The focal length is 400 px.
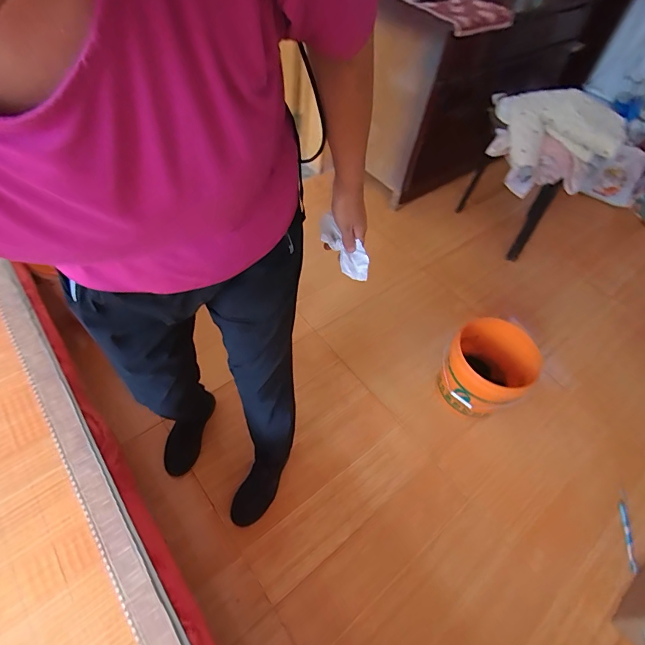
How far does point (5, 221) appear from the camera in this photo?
257mm

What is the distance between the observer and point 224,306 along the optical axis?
651mm

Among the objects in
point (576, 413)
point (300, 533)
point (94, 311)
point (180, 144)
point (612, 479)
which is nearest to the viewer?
point (180, 144)

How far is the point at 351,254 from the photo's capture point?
27.92 inches

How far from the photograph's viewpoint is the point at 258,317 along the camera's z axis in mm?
656

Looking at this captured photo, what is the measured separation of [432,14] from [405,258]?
88.4cm

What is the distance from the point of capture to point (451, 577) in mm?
1061

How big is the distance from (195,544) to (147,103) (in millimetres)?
1189

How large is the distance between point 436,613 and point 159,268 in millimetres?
1077

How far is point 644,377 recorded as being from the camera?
1.436 m

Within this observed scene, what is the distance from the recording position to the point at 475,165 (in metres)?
1.941

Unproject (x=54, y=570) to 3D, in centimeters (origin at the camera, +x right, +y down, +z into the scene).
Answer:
(-42.2, 39.0, 62.9)

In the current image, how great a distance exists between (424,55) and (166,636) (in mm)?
1852

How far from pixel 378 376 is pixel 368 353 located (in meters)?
0.103

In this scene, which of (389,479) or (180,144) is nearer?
(180,144)

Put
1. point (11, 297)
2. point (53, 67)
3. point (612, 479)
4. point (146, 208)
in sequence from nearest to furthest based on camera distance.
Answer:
point (53, 67), point (146, 208), point (11, 297), point (612, 479)

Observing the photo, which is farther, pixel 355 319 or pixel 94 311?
pixel 355 319

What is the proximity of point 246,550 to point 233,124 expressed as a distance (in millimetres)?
1080

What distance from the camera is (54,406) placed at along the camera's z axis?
783 millimetres

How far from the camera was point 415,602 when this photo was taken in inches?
40.62

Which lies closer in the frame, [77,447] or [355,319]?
[77,447]

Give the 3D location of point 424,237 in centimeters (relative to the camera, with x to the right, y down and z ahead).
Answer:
(46.9, -39.2, 183.7)

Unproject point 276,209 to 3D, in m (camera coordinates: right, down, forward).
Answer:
(-0.060, -0.148, 0.523)
